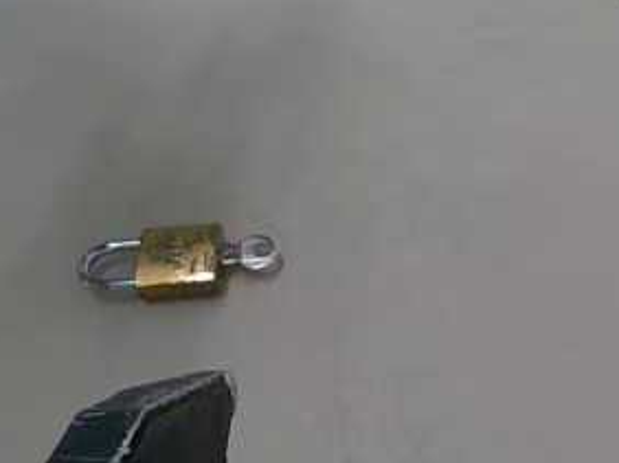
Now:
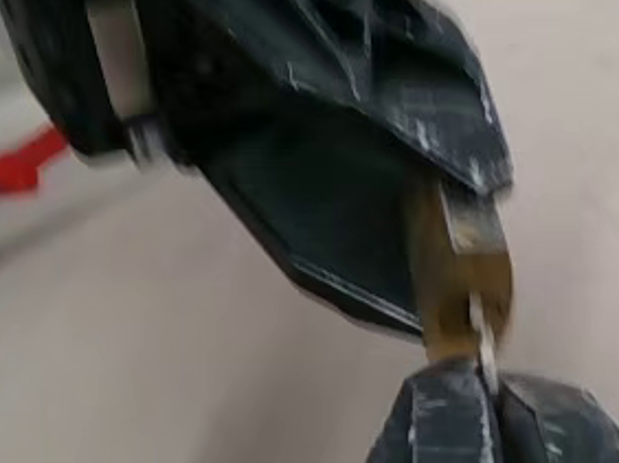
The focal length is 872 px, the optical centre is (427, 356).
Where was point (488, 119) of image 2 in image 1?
moved
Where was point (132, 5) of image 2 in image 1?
out of view
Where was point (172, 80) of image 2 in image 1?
out of view
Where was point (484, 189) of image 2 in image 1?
moved
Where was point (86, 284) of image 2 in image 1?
out of view
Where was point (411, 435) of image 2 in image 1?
on the gripper
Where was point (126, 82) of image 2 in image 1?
out of view
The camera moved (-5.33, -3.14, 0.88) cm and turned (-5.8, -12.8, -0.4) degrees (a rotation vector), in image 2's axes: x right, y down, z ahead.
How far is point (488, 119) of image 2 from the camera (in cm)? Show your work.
Match in image 1: it moved, so can't triangulate
Depth by eye ≈ 11.7 cm
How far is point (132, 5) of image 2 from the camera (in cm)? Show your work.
Match in image 1: out of view, so can't triangulate
Depth by eye ≈ 13.0 cm
